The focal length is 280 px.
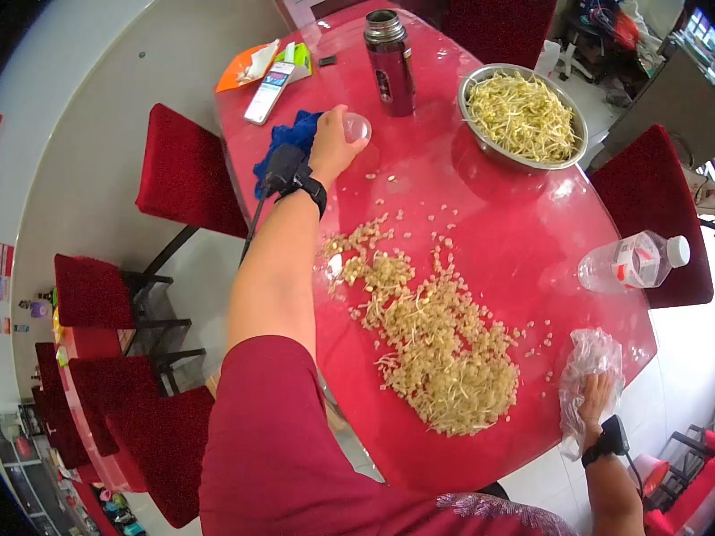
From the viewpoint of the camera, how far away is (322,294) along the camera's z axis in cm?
45.1

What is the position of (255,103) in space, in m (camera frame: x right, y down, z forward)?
(-0.242, -0.385, 0.528)

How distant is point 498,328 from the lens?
1.200 ft

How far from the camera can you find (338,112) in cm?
37.6

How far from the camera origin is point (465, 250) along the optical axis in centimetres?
40.5

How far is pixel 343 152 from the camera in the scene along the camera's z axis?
37.7 cm

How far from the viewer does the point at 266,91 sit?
51.4 centimetres

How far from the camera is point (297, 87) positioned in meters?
0.54

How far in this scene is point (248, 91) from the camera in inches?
22.97

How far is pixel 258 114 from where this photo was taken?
1.736 feet

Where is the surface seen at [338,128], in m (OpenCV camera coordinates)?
(-0.030, -0.207, 0.372)

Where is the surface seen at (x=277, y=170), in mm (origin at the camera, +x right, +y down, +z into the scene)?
(-87, -104, 273)
